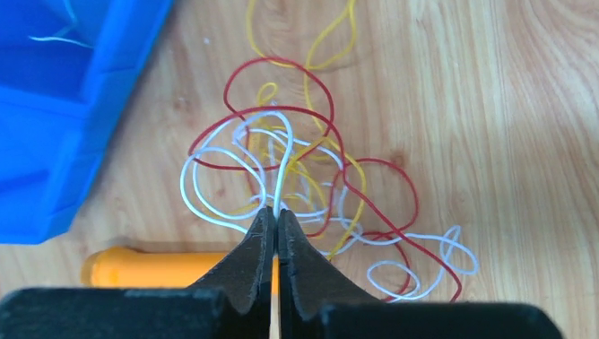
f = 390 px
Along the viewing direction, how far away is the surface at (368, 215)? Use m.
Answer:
approx. 0.26 m
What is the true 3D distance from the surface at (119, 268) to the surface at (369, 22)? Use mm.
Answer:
approx. 282 mm
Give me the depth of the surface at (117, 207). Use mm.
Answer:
approx. 368 mm
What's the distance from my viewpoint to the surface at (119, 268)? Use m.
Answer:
approx. 0.33 m
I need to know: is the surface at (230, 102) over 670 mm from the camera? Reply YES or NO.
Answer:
NO
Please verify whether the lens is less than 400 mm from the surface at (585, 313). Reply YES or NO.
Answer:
YES
